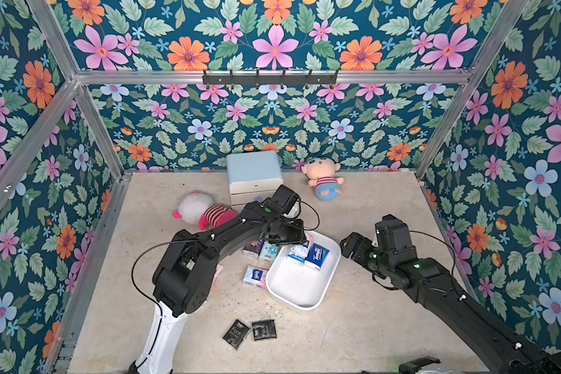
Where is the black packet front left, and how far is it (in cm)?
(237, 330), 83.0 cm
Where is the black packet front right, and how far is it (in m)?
(262, 329), 0.833 m
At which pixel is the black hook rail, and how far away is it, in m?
(231, 80), 0.939 m
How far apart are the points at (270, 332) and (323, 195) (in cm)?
49.1
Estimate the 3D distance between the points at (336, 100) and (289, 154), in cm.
26.8
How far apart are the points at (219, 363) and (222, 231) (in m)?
0.405
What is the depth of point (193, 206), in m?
1.029
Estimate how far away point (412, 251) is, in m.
0.645
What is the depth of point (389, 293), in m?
0.926
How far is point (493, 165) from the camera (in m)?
0.894
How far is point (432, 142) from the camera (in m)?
1.141
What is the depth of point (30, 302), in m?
0.807
